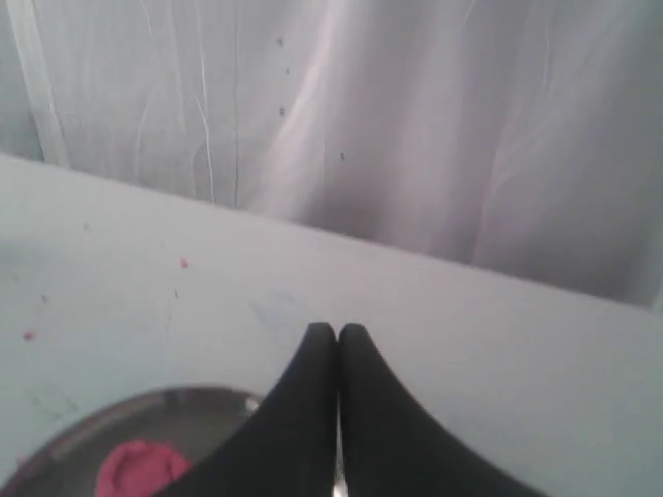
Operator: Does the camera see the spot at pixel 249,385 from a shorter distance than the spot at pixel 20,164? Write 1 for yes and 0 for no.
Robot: 1
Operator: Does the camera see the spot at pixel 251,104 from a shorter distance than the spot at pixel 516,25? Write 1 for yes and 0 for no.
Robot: 0
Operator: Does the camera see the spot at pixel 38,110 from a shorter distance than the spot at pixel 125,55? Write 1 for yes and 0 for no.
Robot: 0
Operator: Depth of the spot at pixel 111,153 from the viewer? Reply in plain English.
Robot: Its depth is about 96.4cm.
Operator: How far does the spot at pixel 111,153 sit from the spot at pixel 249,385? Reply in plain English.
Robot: My estimate is 63.2cm.
